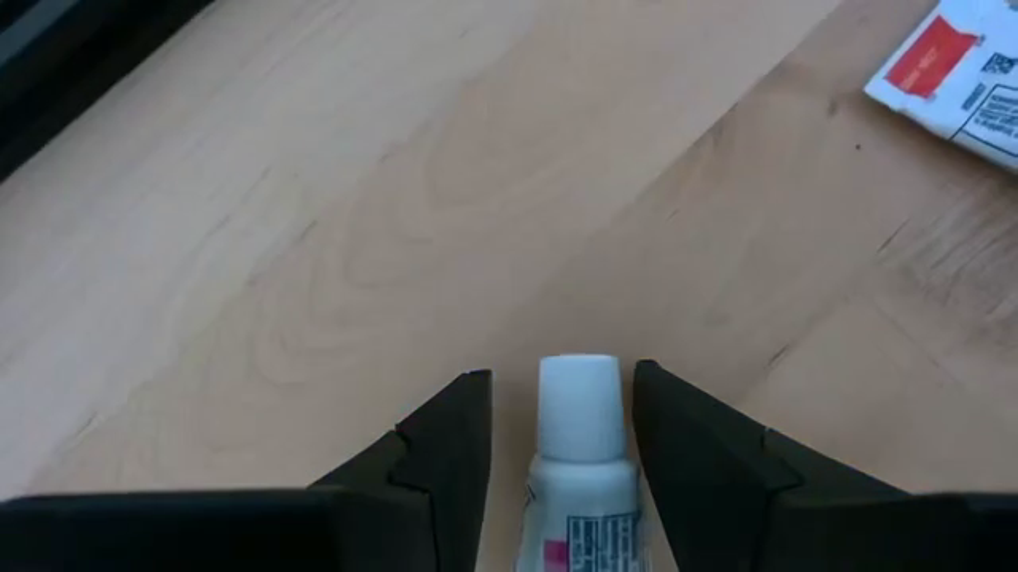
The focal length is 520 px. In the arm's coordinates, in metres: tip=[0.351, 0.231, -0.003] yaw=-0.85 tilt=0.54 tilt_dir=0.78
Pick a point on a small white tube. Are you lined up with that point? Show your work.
Small white tube: at (581, 515)
Going straight down, the gripper lands at: (560, 381)
Offset right in the picture ≈ 0.002 m
Offset up in the picture ≈ -0.023 m
Picture right, in the arm's axes = (cos(yaw), sin(yaw)) = (cos(-0.85), sin(-0.85)) = (0.660, -0.751)
Picture up, in the arm's axes = (-sin(yaw), cos(yaw)) = (0.751, 0.660)
Move = offset right × picture right + offset up × picture up = 0.002 × (0.660, -0.751) + (-0.023) × (0.751, 0.660) = (-0.016, -0.017) m
Target = tip + move = (0.351, 0.231) + (-0.016, -0.017) = (0.335, 0.214) m
Distance to move = √((-0.016)² + (-0.017)²) = 0.023 m
Lined up (within 0.02 m)? 0.023 ≥ 0.02, so no
